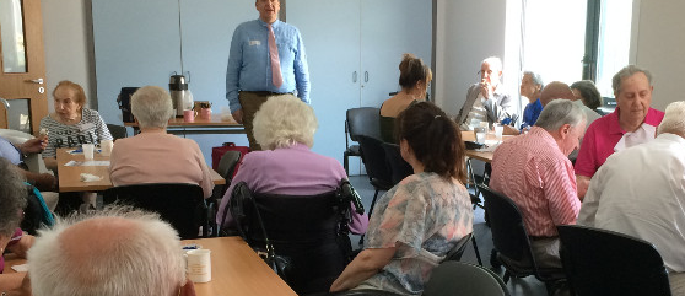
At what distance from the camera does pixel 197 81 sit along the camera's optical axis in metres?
7.91

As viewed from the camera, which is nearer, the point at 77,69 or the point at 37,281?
the point at 37,281

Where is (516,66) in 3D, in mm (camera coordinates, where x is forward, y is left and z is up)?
(7561, -1918, 894)

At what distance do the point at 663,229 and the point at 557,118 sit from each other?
0.99 meters

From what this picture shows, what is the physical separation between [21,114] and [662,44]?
6.19m

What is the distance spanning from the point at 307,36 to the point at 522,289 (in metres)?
4.63

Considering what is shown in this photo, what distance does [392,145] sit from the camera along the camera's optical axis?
5.19 m

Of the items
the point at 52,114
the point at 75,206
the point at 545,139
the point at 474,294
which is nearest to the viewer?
the point at 474,294

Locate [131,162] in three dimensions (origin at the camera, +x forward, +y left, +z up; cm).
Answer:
(366, 108, -8)

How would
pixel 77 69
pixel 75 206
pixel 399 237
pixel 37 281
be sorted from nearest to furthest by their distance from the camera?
pixel 37 281, pixel 399 237, pixel 75 206, pixel 77 69

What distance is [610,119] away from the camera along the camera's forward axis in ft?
13.6

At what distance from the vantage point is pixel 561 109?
355 cm

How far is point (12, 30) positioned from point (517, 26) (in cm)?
521

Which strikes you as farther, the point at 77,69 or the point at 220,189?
the point at 77,69

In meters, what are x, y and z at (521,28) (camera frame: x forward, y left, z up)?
(7.52, -1.96, 1.31)

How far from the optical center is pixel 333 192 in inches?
123

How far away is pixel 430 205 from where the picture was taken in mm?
2588

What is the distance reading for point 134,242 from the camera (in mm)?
1096

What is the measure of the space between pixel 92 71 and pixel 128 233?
23.0 ft

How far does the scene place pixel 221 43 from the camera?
312 inches

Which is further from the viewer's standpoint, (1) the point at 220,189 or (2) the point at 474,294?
(1) the point at 220,189

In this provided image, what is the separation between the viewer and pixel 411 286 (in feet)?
8.54

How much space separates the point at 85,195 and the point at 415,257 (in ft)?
8.75
